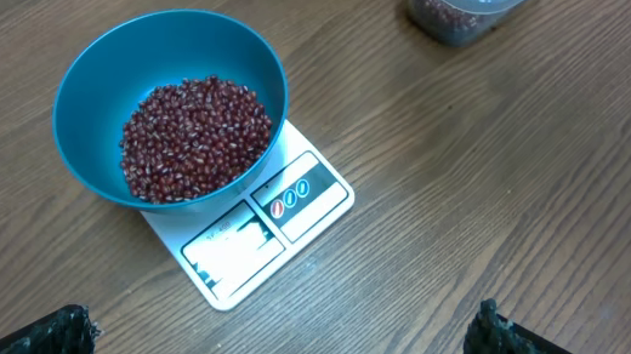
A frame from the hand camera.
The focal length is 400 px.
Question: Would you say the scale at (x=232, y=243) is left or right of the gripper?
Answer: Pretty sure it's left.

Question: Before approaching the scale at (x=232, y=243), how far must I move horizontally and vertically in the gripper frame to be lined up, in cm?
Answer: Move 4.2 cm left and 11.0 cm down.

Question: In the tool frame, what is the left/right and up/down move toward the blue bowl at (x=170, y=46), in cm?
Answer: Go 9.9 cm left and 3.3 cm up.

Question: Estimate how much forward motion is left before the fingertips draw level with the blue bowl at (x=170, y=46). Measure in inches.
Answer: Around 11.5 in to go.

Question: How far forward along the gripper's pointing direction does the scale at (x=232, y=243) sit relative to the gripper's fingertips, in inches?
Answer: That'd be 7.9 in.

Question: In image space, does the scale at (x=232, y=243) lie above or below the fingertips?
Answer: In the camera image, the scale at (x=232, y=243) is above the fingertips.

